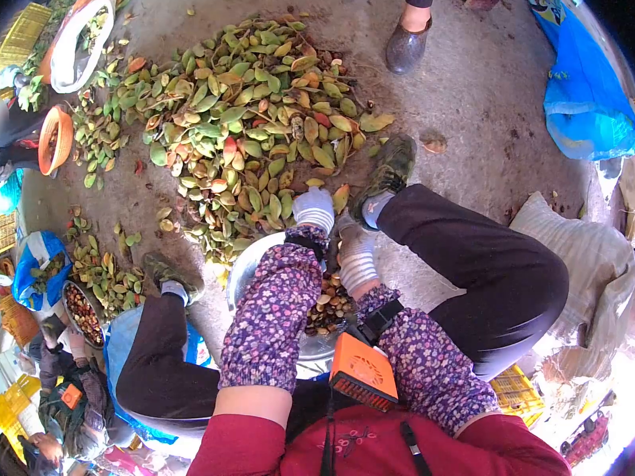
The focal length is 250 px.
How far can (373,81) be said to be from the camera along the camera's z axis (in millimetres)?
518

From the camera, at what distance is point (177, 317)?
508mm

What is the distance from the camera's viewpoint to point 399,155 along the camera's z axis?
51.4cm

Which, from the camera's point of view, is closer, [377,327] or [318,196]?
[377,327]

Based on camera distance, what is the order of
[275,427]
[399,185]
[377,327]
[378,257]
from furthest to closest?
[378,257] → [399,185] → [377,327] → [275,427]

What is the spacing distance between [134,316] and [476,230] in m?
0.905

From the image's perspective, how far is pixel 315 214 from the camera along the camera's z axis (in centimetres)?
46.5

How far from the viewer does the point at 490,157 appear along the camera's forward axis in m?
0.541

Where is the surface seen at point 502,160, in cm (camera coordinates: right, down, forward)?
(54.4, -23.3, 53.8)

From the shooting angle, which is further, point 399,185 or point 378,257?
point 378,257

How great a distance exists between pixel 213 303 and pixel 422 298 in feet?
2.063

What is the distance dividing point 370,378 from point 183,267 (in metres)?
0.637

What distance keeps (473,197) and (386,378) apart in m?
0.550

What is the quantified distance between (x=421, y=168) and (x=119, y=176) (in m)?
0.940

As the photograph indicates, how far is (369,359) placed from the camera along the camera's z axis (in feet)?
0.946

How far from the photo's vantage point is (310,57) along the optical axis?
0.446m

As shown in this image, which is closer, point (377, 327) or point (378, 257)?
point (377, 327)

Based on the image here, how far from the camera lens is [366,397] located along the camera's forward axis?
22.7cm

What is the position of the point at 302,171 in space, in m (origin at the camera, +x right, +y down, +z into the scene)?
(-0.034, -0.161, 0.575)

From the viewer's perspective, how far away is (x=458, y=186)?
571 millimetres

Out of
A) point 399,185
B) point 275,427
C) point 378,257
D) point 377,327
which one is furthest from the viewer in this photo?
point 378,257

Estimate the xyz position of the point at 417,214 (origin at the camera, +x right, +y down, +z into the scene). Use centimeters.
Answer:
(18.0, -4.3, 41.0)

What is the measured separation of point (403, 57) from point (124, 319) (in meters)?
1.100
